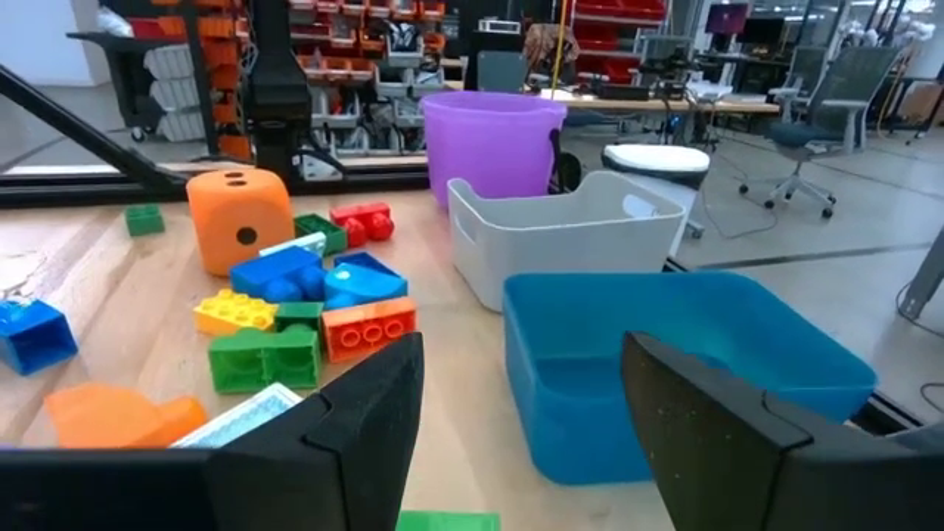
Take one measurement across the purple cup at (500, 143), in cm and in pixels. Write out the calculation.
True size ≈ 14.9 cm
Endpoints: (427, 152), (551, 138)
Apparent size = √((551 - 427)² + (152 - 138)²) = 125 px
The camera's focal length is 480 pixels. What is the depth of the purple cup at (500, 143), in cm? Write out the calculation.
Distance = focal length · true size / apparent size = 480 · 14.9 / 125 = 57.2 cm
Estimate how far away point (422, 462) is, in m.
0.263
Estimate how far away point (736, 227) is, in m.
2.990
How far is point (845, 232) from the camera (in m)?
3.038
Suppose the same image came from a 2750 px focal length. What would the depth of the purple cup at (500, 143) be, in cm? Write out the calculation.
Distance = focal length · true size / apparent size = 2750 · 14.9 / 125 = 327.8 cm
